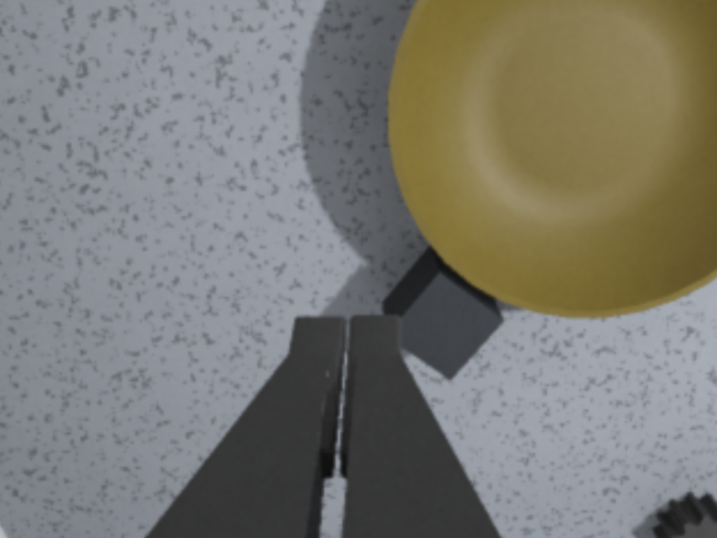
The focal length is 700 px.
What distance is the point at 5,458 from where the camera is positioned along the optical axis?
318 mm

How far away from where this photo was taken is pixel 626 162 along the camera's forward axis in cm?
26.8

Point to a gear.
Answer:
(699,536)

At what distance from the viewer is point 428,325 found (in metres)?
0.261

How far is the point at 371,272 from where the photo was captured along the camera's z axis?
0.288 meters

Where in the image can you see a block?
(442, 313)

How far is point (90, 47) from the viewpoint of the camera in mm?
255

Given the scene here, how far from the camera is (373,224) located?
28.0 cm

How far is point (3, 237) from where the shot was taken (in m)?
0.281

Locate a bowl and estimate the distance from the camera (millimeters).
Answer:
[612, 88], 258 millimeters

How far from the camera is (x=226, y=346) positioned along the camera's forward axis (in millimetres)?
299
